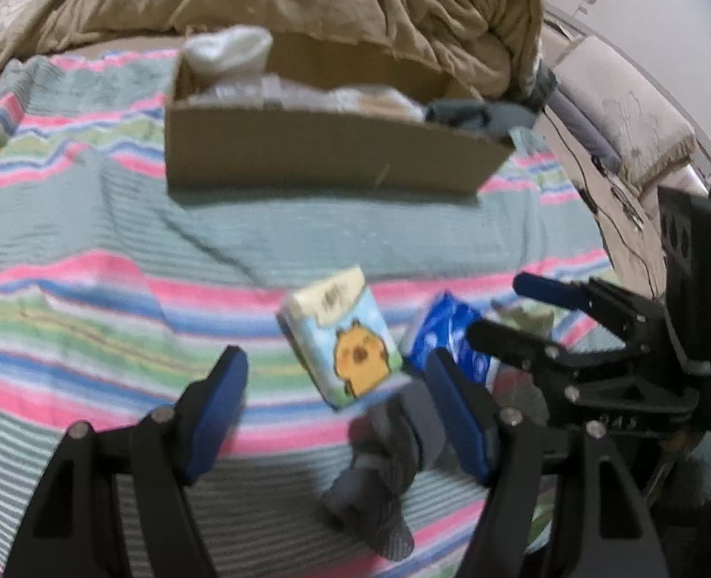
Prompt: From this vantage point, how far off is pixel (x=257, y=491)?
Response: 12.6 cm

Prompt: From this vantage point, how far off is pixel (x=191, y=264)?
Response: 15.5 cm

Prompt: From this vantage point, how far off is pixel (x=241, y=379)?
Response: 10.9 cm

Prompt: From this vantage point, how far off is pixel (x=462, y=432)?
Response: 8.3 cm

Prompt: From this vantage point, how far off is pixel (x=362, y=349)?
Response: 16.2 cm

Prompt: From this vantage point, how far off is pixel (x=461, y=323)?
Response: 20.4 cm

